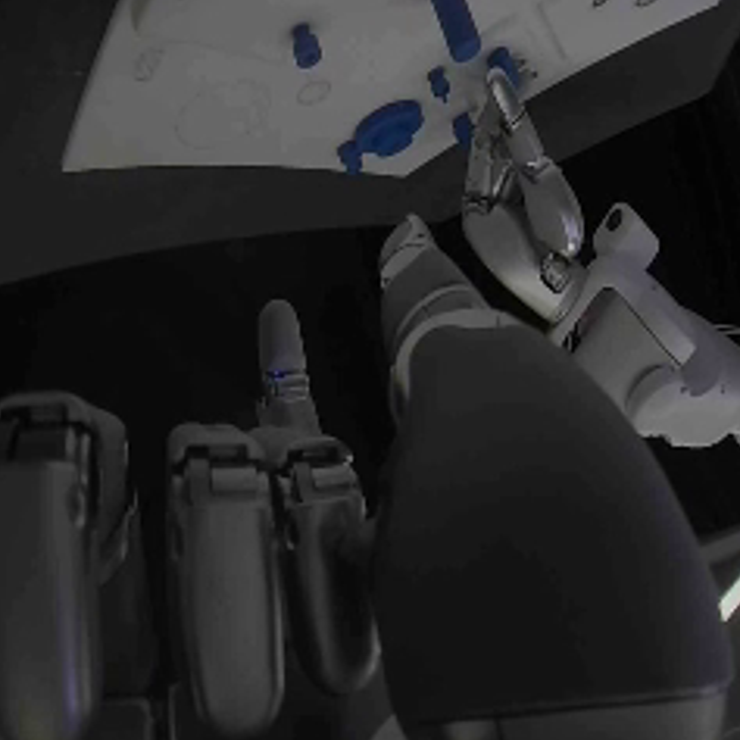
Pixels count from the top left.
the surface at [663, 192] camera depth - 44.6 inches.
the surface at [569, 73] distance from lens - 14.0 inches.
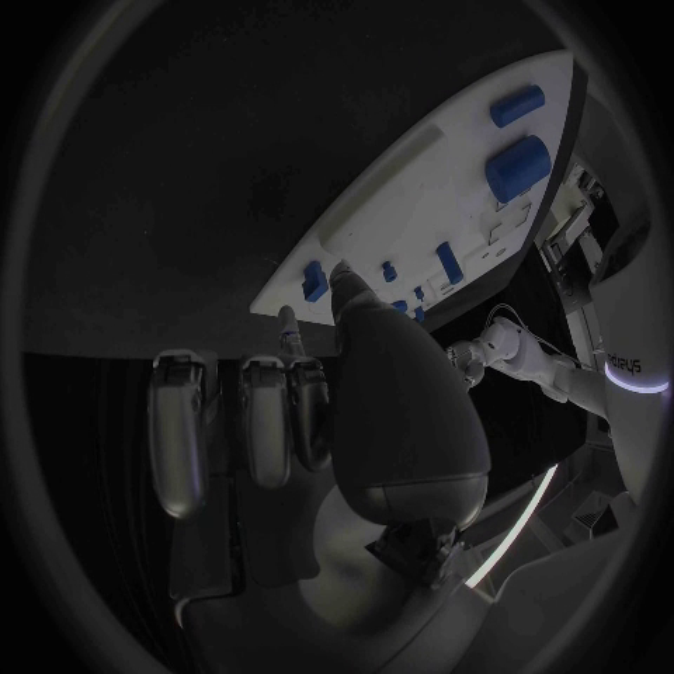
the surface at [214, 173] camera depth - 3.3 inches.
the surface at [378, 208] distance from lens - 4.8 inches.
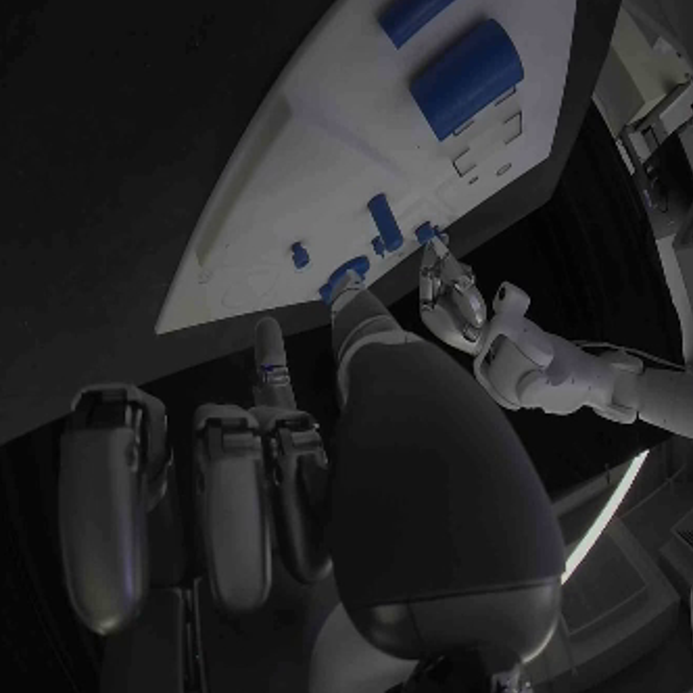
the surface at [552, 230] camera depth - 45.5 inches.
the surface at [115, 213] distance from lens - 4.6 inches.
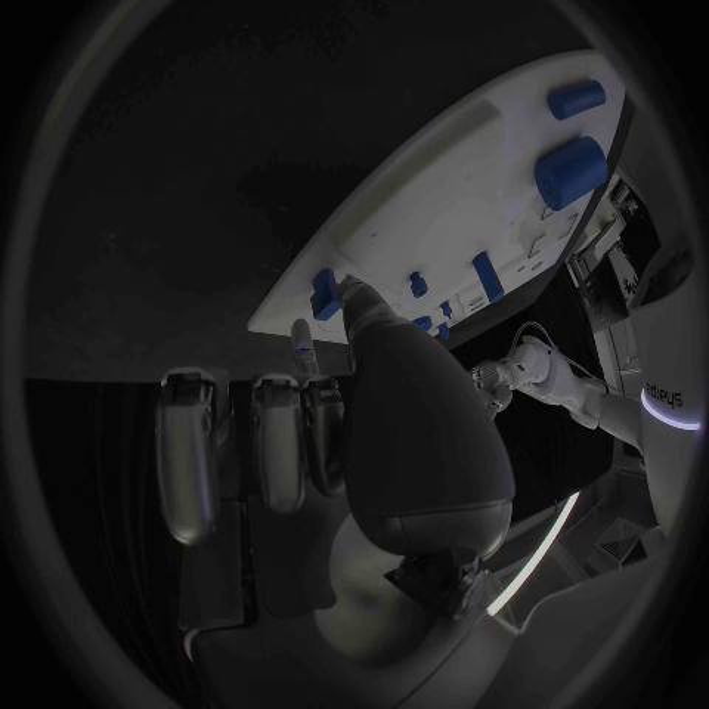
the surface at [245, 146] camera depth - 2.5 inches.
the surface at [179, 362] distance from lens - 7.1 inches.
